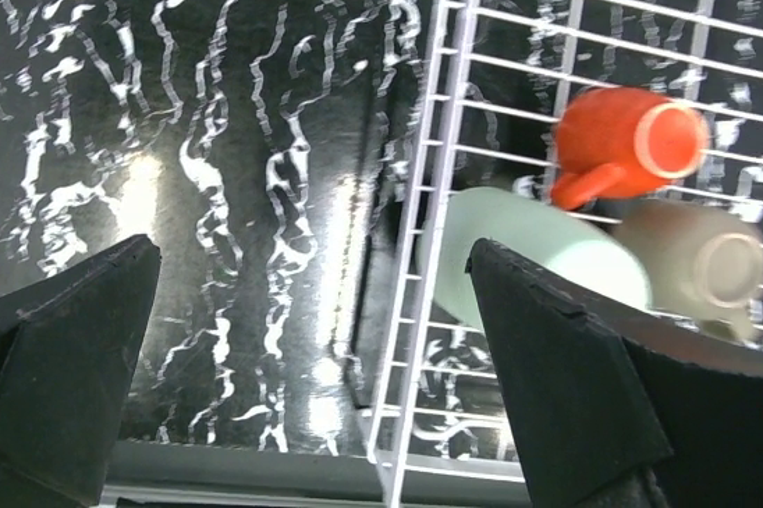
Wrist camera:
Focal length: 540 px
If you cut the picture in two and binned the half with the orange-red mug, which half, right or left, did you bin?
right
Would cropping away the left half of the photo leave the orange-red mug in it?
yes
